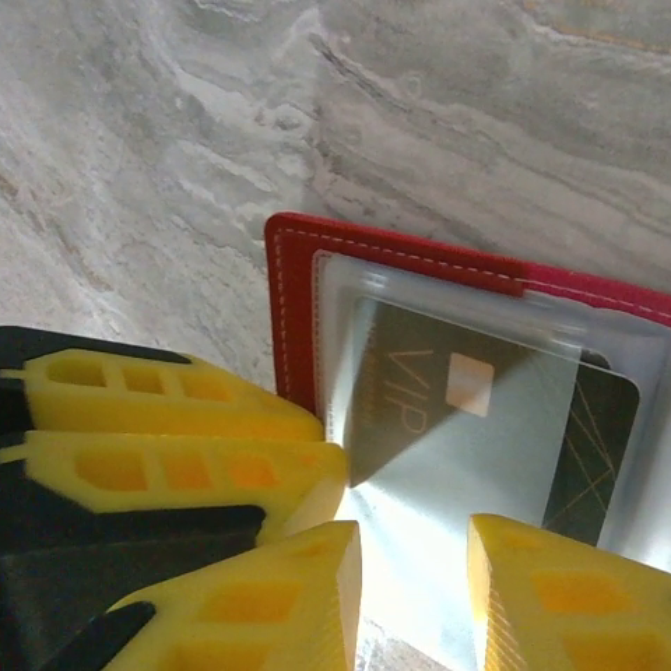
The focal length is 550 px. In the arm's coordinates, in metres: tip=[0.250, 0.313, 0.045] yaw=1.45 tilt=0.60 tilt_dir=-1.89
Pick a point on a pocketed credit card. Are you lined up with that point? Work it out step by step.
Pocketed credit card: at (589, 448)
Where the gripper would land if lowered vertically: (473, 481)
Offset right in the picture: about 0.022 m
Offset up in the picture: about 0.014 m
Picture right, in the arm's axes = (cos(yaw), sin(yaw)) = (cos(1.45), sin(1.45)) = (0.121, 0.993)
Picture up, in the arm's axes = (-sin(yaw), cos(yaw)) = (-0.993, 0.121)
Move = offset right * picture right + offset up * picture up = 0.022 * (0.121, 0.993) + 0.014 * (-0.993, 0.121) = (-0.011, 0.024) m
Goal = tip + move = (0.250, 0.313) + (-0.011, 0.024) = (0.239, 0.337) m
Distance to move = sqrt((-0.011)^2 + 0.024^2) = 0.026 m
Lined up (within 0.02 m)? 0.026 >= 0.02, so no
